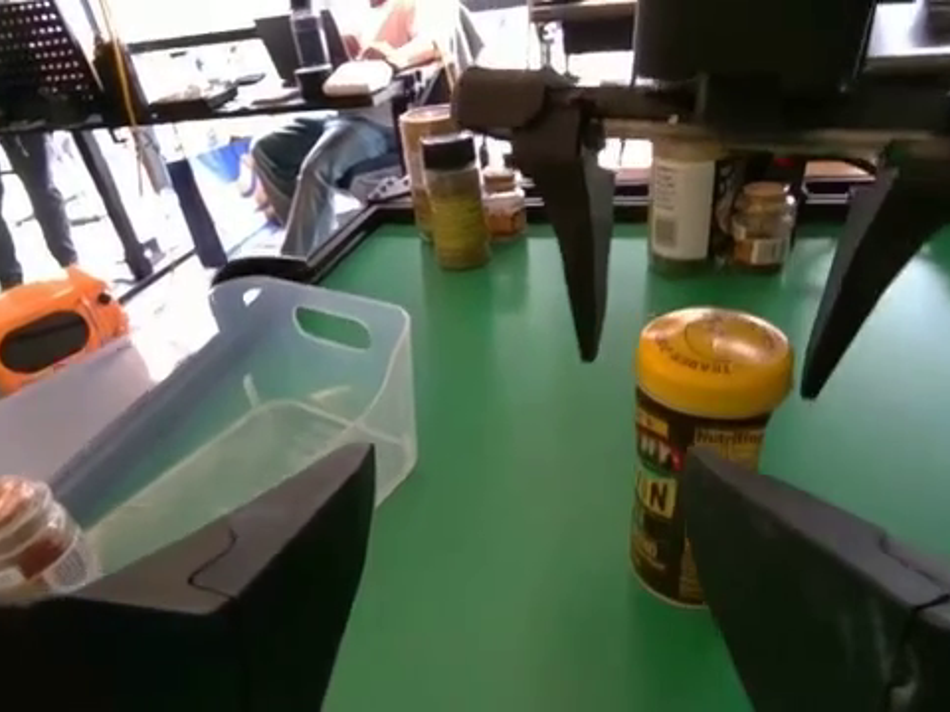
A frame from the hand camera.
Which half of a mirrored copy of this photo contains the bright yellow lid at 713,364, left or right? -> left
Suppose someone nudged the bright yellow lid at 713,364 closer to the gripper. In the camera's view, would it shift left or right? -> left
